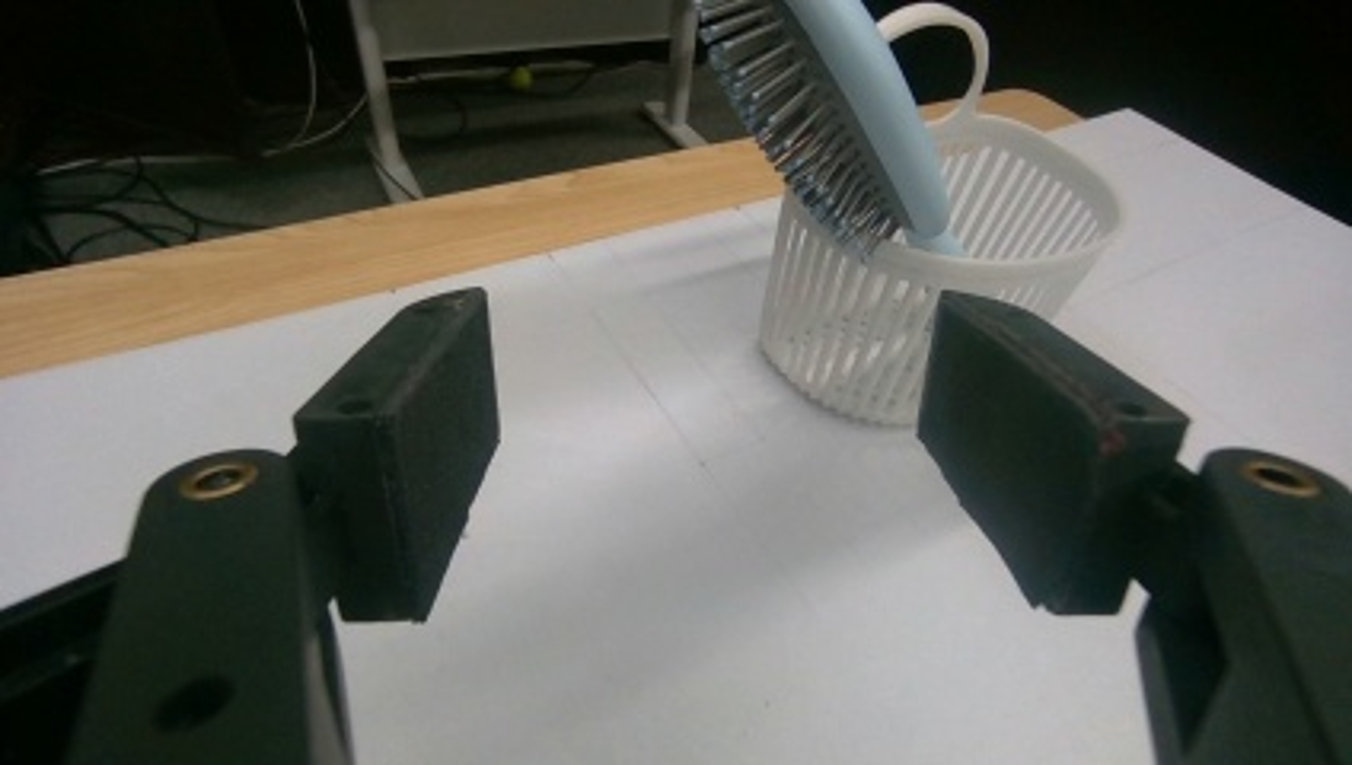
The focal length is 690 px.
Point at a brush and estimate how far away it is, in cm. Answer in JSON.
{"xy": [801, 55], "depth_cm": 18.0}
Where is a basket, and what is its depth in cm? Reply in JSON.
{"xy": [846, 313], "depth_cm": 26.5}
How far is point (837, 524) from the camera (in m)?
0.27
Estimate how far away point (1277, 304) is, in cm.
40.8
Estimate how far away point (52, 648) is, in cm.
6.2
